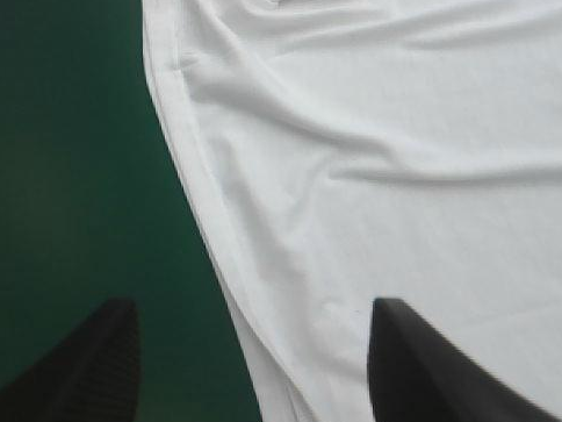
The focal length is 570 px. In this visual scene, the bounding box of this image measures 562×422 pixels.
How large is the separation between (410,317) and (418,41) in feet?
1.129

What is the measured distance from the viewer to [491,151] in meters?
0.388

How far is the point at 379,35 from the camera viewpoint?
0.420 metres

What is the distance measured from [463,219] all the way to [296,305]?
12.2 cm

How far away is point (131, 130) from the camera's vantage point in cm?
43.4

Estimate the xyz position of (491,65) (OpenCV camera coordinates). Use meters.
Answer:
(0.144, -0.100, 0.402)

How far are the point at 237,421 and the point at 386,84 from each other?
25.0 centimetres

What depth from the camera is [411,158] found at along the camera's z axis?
0.394m

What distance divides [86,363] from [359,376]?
11.73 inches

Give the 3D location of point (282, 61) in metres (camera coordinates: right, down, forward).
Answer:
(0.001, -0.113, 0.427)

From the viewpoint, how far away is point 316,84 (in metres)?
0.418

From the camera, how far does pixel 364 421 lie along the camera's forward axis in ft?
1.184

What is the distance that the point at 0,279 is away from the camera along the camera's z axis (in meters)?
0.423

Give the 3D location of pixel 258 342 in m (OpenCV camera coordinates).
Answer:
(-0.015, 0.086, 0.379)

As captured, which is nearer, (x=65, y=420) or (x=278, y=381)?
(x=65, y=420)

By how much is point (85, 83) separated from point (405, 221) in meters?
0.271

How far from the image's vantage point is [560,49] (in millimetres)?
397

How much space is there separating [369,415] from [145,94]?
27.9 cm

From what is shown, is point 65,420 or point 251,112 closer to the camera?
point 65,420

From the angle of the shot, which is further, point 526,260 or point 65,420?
point 526,260

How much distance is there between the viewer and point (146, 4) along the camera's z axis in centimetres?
45.7
